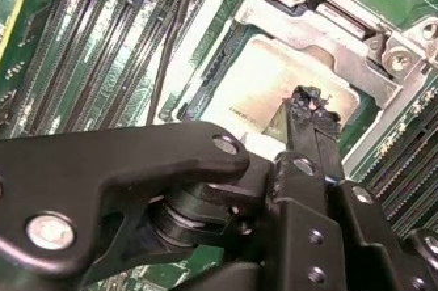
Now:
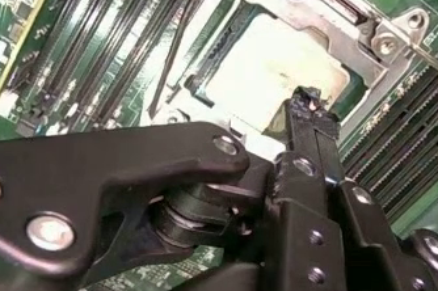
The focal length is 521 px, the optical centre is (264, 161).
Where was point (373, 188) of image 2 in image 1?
[392, 212]
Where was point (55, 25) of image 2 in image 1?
[32, 60]
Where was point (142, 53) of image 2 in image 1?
[129, 83]
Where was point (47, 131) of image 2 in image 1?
hidden
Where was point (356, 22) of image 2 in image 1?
[363, 37]
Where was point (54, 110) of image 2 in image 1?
hidden
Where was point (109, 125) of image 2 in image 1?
hidden
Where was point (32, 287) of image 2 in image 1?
on the gripper
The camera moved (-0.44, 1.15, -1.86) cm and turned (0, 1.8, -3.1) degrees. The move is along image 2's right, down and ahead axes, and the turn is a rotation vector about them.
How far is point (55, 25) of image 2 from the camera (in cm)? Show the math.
Same point in image 1: (32, 60)
Lens distortion: small
With the camera's turn undone = (32, 60) rotated by (0, -1.8, 3.1) degrees = (18, 46)
Shift in x = 18 - 55 = -37 px
Pixels from centre = 18 - 264 = -246 px
Depth = (focal length * move right - pixels from centre * move ahead) / shift = (521 * (-0.44) - (-246) * (-1.86)) / (-37) = (-229.24 - 457.56) / (-37) = -686.8 / (-37) = 18.6 cm
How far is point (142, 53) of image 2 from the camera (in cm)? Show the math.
Same point in image 1: (129, 83)
Lens distortion: small
With the camera's turn undone = (129, 83) rotated by (0, -1.8, 3.1) degrees = (116, 75)
Shift in x = 116 - 142 = -26 px
Pixels from centre = 116 - 264 = -148 px
Depth = (focal length * move right - pixels from centre * move ahead) / shift = (521 * (-0.44) - (-148) * (-1.86)) / (-26) = (-229.24 - 275.28) / (-26) = -504.52 / (-26) = 19.4 cm
